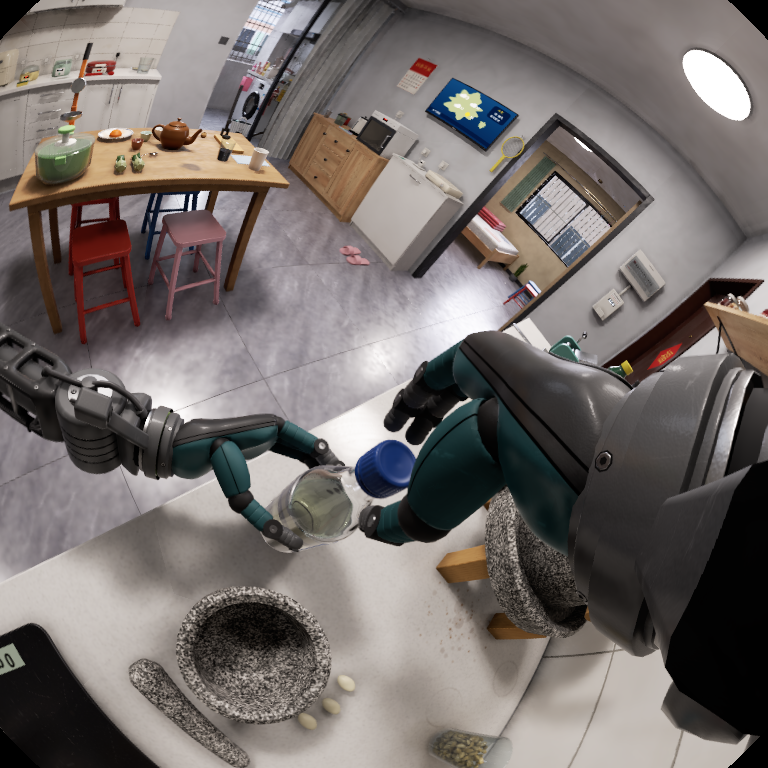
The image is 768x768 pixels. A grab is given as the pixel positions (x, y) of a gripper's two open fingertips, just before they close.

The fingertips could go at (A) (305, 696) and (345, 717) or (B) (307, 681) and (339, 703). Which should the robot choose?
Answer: A

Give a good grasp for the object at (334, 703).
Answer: [[319, 714], [338, 693]]

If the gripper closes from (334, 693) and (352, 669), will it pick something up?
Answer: Yes

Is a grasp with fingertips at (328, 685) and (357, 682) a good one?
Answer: Yes

